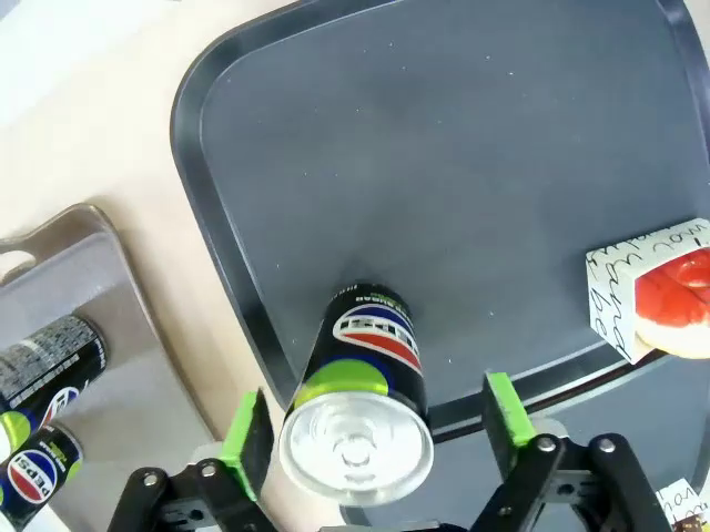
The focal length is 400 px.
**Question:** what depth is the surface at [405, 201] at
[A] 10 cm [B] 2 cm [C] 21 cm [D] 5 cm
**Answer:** C

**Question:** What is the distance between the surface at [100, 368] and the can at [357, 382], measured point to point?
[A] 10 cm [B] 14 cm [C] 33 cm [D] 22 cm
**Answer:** D

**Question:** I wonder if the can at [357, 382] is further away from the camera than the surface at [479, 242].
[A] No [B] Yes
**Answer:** A

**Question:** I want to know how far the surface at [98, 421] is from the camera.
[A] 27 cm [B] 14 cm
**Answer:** A

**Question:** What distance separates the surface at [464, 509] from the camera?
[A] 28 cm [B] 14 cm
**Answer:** A

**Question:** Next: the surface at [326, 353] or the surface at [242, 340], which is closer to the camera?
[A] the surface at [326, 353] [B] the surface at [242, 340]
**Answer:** A

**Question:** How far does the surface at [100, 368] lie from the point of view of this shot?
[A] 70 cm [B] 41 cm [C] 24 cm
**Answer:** C

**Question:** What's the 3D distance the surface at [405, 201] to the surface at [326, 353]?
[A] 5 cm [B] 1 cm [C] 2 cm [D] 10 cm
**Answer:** D

